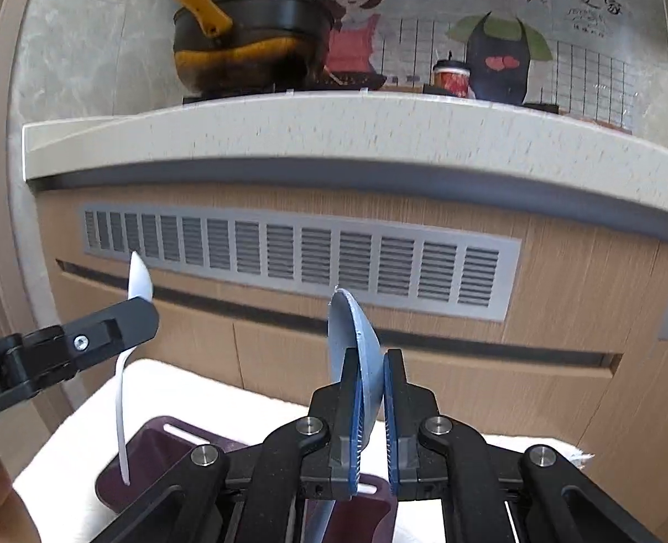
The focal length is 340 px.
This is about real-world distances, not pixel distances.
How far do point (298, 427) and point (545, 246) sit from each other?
0.880 ft

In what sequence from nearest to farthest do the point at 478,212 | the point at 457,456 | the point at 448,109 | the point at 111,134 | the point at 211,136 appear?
the point at 457,456 < the point at 448,109 < the point at 478,212 < the point at 211,136 < the point at 111,134

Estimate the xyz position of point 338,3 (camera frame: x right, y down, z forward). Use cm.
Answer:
(-1.1, -70.8, 70.2)

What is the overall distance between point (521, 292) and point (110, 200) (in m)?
0.509

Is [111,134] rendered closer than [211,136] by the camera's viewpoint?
No

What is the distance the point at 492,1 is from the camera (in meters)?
0.582

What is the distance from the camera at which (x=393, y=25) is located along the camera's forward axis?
68.6cm

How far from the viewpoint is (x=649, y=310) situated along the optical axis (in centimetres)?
23.4

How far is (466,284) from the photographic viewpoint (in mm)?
290

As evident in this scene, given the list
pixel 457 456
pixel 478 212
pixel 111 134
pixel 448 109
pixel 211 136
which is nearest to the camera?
pixel 457 456

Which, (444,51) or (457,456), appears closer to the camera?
(457,456)

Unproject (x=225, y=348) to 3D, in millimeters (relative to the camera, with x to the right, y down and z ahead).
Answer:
(-138, 96, 408)

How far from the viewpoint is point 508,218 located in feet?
0.851

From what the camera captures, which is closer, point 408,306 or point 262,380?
point 408,306

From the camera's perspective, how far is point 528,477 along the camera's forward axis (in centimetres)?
5.7

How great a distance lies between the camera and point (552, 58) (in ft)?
1.930

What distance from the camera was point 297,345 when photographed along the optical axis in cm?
37.1

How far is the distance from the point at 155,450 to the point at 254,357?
0.646 feet

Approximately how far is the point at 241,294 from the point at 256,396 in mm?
134

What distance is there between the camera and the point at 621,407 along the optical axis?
10.78 inches

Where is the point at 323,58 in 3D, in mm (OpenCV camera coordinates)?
(-31, -403, 558)

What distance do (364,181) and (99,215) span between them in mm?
392

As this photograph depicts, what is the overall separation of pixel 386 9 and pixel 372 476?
3.085 feet
